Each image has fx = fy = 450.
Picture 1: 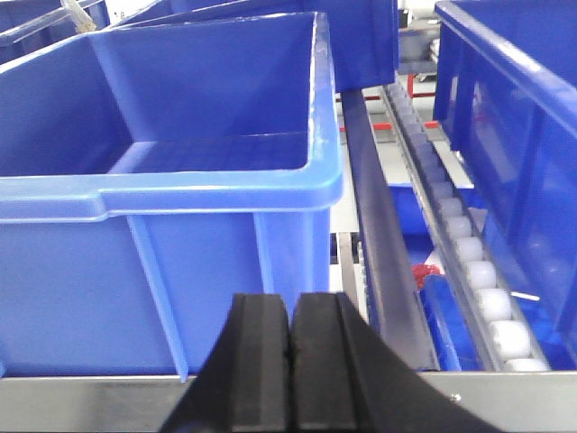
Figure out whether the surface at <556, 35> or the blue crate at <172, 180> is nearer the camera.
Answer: the blue crate at <172, 180>
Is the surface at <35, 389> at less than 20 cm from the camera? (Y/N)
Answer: N
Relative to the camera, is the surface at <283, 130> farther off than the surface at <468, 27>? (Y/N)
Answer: Y
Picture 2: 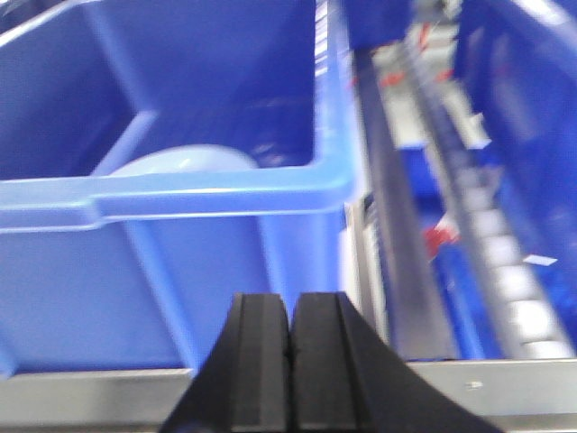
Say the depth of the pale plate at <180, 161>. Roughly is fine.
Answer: 50 cm
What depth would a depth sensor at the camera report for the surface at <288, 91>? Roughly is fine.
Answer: 63 cm
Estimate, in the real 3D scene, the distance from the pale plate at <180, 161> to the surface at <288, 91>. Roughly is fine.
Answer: 21 cm
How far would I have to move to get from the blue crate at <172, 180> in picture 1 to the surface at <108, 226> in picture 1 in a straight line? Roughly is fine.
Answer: 5 cm
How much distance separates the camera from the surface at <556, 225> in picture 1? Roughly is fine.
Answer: 33 cm
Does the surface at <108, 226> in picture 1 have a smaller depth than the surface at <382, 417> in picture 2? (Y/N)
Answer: N
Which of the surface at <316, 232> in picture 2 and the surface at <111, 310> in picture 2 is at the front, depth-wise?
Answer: the surface at <316, 232> in picture 2
